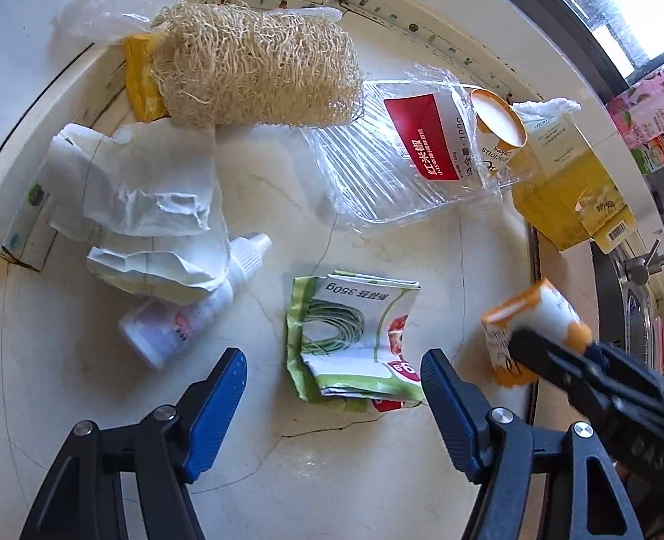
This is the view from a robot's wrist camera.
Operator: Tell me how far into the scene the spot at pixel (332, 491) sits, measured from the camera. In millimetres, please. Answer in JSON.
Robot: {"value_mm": 117}
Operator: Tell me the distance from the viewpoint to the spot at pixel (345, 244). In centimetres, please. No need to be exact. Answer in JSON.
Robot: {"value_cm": 16}
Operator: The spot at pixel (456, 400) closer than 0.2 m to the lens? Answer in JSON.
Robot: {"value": true}
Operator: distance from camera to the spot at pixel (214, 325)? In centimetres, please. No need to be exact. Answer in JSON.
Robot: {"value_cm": 12}
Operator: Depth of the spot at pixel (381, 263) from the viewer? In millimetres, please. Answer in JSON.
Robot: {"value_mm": 160}
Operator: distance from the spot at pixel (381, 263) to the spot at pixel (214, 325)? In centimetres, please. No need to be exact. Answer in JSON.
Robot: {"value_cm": 9}
